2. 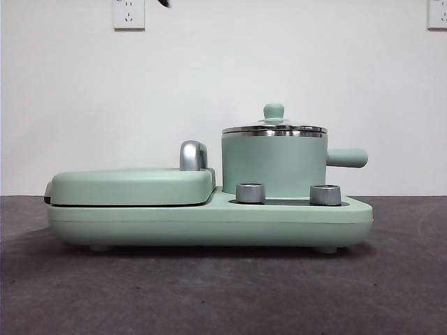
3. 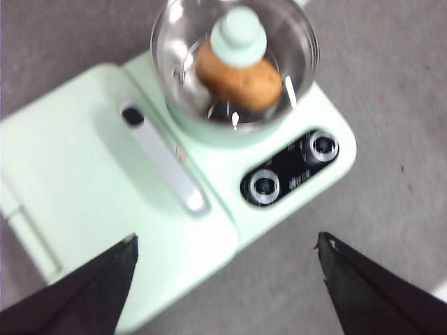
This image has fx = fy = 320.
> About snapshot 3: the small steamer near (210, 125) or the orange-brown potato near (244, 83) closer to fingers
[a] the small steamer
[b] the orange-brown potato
[a]
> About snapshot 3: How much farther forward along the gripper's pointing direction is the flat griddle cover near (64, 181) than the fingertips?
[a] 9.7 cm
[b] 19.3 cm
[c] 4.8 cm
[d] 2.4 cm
[b]
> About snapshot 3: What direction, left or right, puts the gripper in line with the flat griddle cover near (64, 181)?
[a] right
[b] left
[b]
